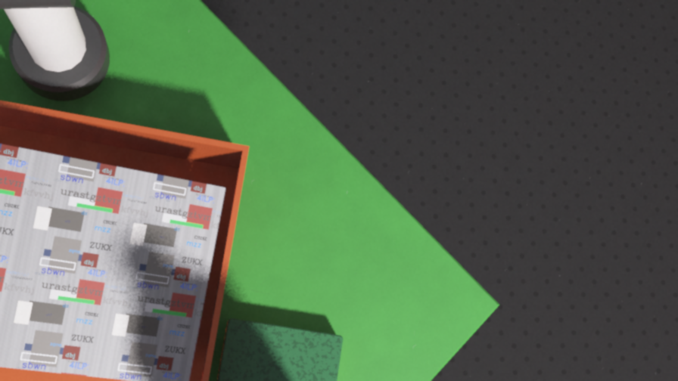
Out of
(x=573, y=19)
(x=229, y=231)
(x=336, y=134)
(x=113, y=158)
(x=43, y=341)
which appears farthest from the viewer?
(x=573, y=19)

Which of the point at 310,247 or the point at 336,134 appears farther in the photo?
the point at 336,134

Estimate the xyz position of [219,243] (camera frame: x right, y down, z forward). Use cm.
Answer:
(-10.8, 4.8, 71.7)

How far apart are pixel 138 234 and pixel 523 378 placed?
4.066 ft

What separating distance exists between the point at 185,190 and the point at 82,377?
196mm

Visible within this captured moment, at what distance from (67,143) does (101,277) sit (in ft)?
0.555

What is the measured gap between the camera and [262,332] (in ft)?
2.252

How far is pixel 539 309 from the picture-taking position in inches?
66.82

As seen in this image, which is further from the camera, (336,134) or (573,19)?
(573,19)

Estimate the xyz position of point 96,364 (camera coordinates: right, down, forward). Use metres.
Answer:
(-0.181, 0.130, 0.595)

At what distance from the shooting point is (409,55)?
1754mm

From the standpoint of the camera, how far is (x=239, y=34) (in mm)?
1695

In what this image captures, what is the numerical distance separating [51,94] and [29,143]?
0.156 feet

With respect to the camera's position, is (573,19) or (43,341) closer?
(43,341)

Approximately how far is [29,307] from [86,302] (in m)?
0.040

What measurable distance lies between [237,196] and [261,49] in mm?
1089

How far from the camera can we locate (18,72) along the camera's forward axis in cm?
68.6

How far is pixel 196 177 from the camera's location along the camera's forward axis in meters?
0.724

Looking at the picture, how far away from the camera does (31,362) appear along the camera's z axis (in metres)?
0.579

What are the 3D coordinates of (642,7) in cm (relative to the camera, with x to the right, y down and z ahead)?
(71.3, -43.0, 187.7)

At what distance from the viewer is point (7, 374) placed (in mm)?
667

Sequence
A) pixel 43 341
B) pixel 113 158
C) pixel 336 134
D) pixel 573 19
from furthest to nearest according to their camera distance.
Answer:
pixel 573 19 > pixel 336 134 > pixel 113 158 > pixel 43 341

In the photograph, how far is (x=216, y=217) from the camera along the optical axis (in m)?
0.626
